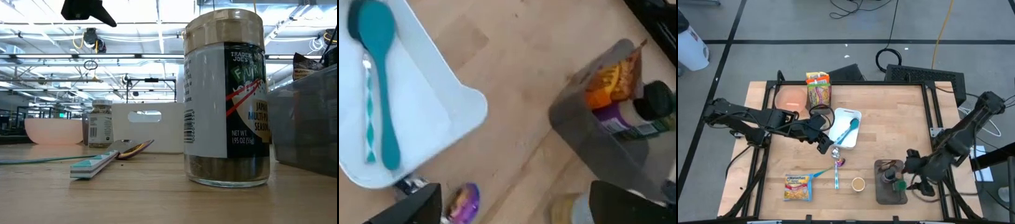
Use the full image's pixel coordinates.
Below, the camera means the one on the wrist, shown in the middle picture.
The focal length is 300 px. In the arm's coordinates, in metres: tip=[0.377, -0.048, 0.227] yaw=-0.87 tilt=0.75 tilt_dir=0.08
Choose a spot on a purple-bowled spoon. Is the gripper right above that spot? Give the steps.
Purple-bowled spoon: at (466, 204)
Where the gripper would land: (390, 204)
Offset right in the image: about 0.073 m
Offset up in the image: about 0.001 m
Image right, in the arm's axes = (cos(yaw), sin(yaw)) = (cos(-0.87), sin(-0.87)) = (0.645, -0.764)
Image up, in the arm's axes = (-sin(yaw), cos(yaw)) = (0.764, 0.645)
Move = offset right * image right + offset up * image up = 0.073 * (0.645, -0.764) + 0.001 * (0.764, 0.645) = (0.048, -0.055) m
Goal = tip + move = (0.377, -0.048) + (0.048, -0.055) = (0.425, -0.103) m
Length of the move = sqrt(0.048^2 + (-0.055)^2) = 0.073 m
Lined up (within 0.02 m)? 0.073 >= 0.02, so no
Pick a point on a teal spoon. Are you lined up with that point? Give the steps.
Teal spoon: at (378, 32)
Where the gripper would land: (390, 204)
Offset right in the image: about -0.029 m
Offset up in the image: about 0.178 m
Image right, in the arm's axes = (cos(yaw), sin(yaw)) = (cos(-0.87), sin(-0.87)) = (0.645, -0.764)
Image up, in the arm's axes = (-sin(yaw), cos(yaw)) = (0.764, 0.645)
Move = offset right * image right + offset up * image up = -0.029 * (0.645, -0.764) + 0.178 * (0.764, 0.645) = (0.117, 0.137) m
Goal = tip + move = (0.377, -0.048) + (0.117, 0.137) = (0.494, 0.089) m
Length of the move = sqrt(0.117^2 + 0.137^2) = 0.180 m
Lined up (within 0.02 m)? 0.180 >= 0.02, so no
